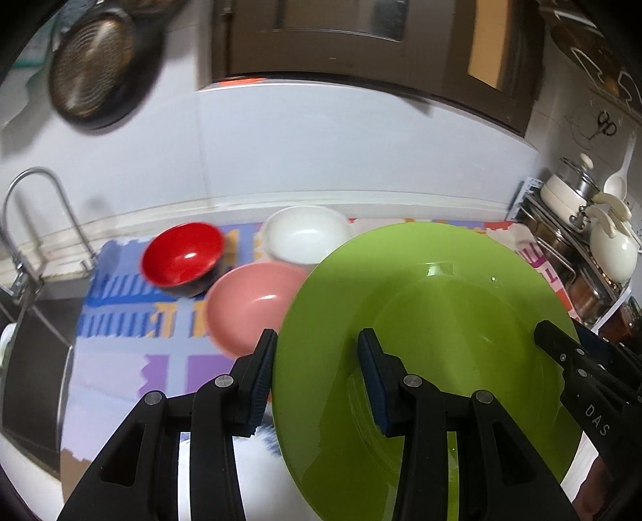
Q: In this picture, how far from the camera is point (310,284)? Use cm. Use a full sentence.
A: Point (310,284) has a depth from the camera of 12.9 cm.
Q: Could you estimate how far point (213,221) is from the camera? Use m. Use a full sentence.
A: The depth of point (213,221) is 0.377 m.
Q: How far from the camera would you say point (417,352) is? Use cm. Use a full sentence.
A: Along the camera's viewing axis, point (417,352) is 13.1 cm out.
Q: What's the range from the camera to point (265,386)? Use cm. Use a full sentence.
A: Point (265,386) appears at a camera distance of 8.7 cm.
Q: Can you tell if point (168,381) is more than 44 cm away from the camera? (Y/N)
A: N
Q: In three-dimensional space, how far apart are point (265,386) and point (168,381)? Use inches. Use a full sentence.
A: A string stretched from point (265,386) to point (168,381) would measure 8.2 in.
